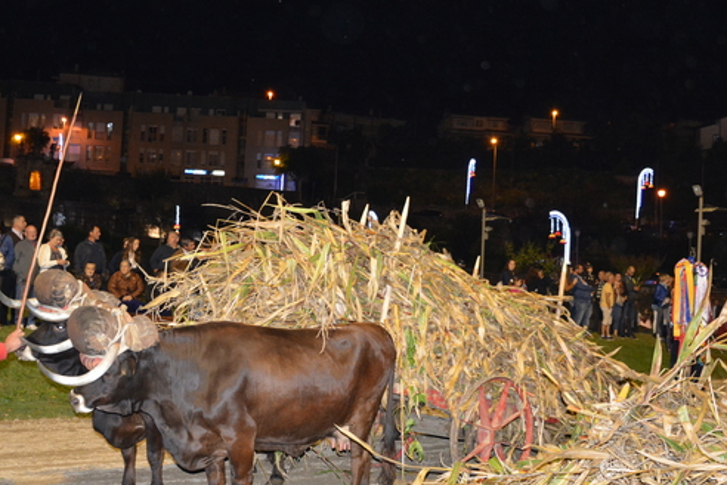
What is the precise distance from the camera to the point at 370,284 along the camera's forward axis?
7336mm

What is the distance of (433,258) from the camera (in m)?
7.82

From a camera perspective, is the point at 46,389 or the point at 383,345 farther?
the point at 46,389

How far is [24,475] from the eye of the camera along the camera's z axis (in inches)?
298

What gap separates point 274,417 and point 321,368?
19.7 inches

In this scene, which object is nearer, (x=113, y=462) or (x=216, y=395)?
(x=216, y=395)

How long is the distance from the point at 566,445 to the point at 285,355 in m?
2.13

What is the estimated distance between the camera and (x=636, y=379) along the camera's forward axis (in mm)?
6638

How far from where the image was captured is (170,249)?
13917mm

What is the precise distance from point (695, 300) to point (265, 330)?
11.7 meters

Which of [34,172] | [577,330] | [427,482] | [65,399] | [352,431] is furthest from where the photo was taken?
[34,172]

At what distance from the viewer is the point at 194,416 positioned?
6.09 meters

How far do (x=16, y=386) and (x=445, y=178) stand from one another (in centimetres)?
6700

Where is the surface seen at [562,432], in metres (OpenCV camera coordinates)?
(1.70, 1.62, 7.23)

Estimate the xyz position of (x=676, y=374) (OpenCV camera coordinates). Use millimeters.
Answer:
(2002, 849, 5375)

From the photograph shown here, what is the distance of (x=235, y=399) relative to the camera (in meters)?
6.12

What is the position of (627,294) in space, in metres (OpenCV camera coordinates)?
(7.22, 1.44, 23.01)

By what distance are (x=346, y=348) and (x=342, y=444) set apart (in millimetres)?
850

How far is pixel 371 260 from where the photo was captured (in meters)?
7.44

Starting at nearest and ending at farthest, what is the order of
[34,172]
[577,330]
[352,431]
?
[352,431]
[577,330]
[34,172]

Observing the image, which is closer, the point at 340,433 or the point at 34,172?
the point at 340,433

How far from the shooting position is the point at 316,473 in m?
8.16

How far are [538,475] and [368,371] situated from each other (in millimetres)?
1785
